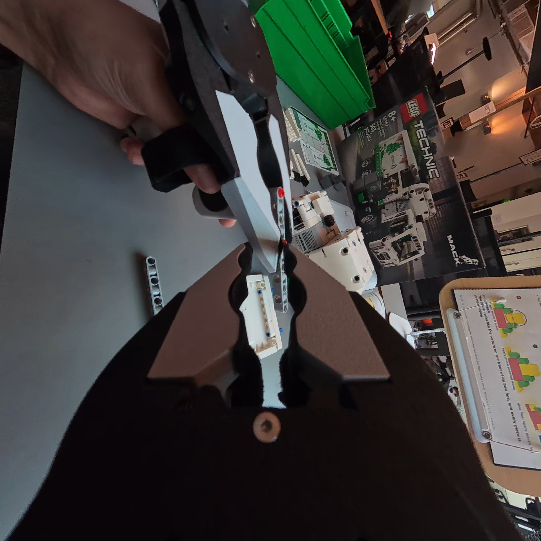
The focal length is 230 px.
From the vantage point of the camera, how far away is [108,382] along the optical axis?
62mm

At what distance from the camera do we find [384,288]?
0.57 metres

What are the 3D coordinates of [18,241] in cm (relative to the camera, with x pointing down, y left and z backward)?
(-1.7, 15.0, -13.5)

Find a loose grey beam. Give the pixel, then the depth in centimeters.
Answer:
[153, 284], 17.6 centimeters

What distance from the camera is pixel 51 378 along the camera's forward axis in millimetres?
132

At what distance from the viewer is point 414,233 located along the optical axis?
44.7 centimetres

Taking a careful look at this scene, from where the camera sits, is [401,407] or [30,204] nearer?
[401,407]

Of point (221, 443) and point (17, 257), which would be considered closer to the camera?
point (221, 443)

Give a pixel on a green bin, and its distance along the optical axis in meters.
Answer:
(310, 52), 0.381 meters

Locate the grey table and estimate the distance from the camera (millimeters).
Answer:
(73,263), 151 millimeters

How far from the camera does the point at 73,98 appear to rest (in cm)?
14.6

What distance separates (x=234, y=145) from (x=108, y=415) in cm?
11.9

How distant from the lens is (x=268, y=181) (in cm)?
15.8

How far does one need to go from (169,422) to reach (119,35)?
6.91 inches

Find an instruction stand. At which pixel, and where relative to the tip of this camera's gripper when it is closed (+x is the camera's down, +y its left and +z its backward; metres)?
(497,366), offset (0.182, -0.396, -0.243)

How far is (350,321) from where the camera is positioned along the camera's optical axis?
3.18 inches

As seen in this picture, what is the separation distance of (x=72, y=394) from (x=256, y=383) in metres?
0.14

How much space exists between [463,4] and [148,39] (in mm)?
8275

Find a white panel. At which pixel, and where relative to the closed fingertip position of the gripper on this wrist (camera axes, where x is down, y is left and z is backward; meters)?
(260, 316), offset (0.067, 0.010, -0.103)

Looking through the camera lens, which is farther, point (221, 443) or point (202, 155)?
point (202, 155)

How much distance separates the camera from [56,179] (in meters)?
0.15

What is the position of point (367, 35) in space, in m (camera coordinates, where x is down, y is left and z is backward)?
(-3.836, -1.584, -3.703)
